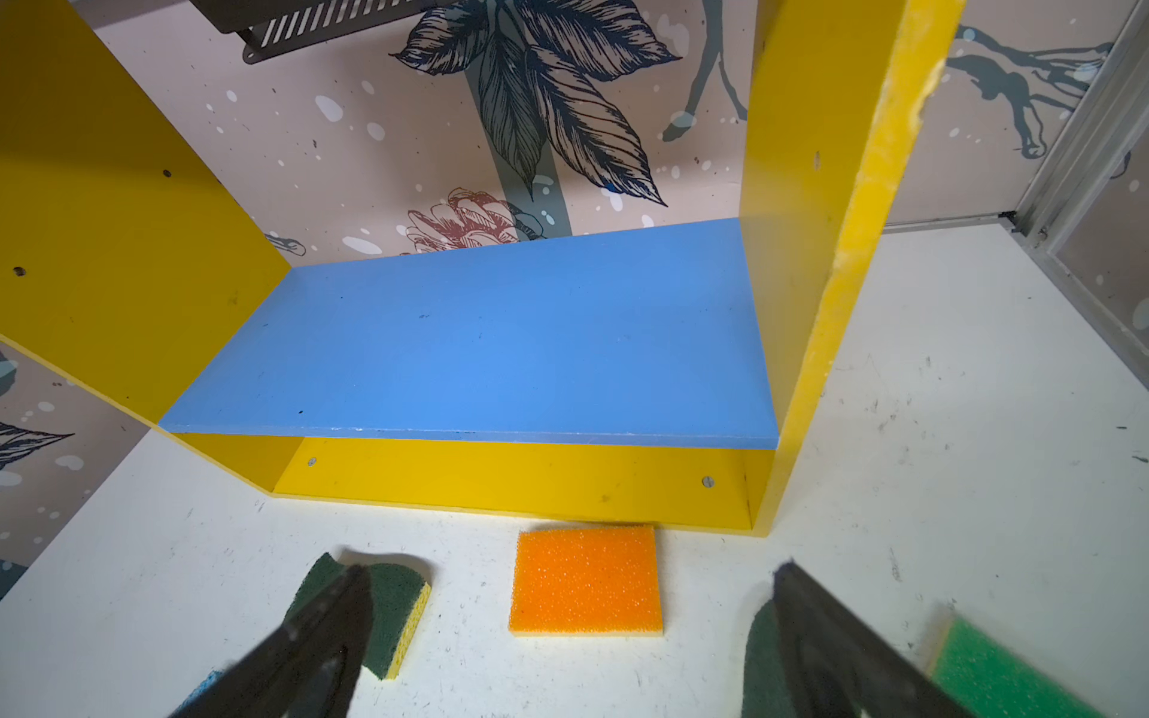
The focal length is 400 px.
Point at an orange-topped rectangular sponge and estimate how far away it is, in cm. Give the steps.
Location: (584, 572)
Endpoints: (514, 580), (657, 580)
Apparent size = 657 − 514 = 143 px
Real size ≈ 11.3 cm
Depth = focal length × real size ÷ apparent size = 400 × 11.3 ÷ 143 = 31.6 cm
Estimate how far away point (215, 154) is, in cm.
60.3
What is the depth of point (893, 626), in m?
0.271
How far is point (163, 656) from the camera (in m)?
0.368
